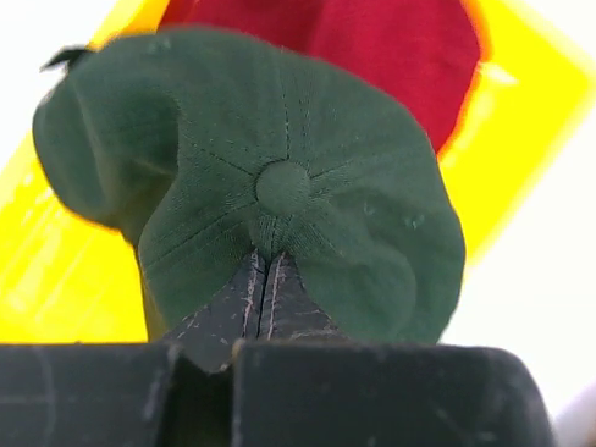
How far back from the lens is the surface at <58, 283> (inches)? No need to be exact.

12

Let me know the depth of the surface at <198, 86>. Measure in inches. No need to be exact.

6

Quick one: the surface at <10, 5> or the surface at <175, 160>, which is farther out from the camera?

surface at <10, 5>

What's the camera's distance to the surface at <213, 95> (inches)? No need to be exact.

6

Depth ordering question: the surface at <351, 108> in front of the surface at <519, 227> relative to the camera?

Yes.

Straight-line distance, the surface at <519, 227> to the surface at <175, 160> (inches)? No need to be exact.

11

